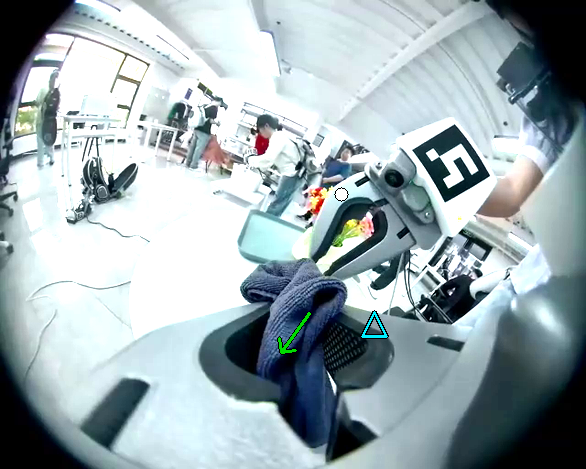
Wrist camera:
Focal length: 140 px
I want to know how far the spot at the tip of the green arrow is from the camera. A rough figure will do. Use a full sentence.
From the lens, the spot at the tip of the green arrow is about 6 centimeters away.
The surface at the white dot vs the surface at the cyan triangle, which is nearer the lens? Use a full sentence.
Of the surface at the cyan triangle and the surface at the white dot, the one nearer the lens is the surface at the cyan triangle.
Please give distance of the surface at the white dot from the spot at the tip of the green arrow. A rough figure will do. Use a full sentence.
A straight line from the surface at the white dot to the spot at the tip of the green arrow would be 14 centimeters long.
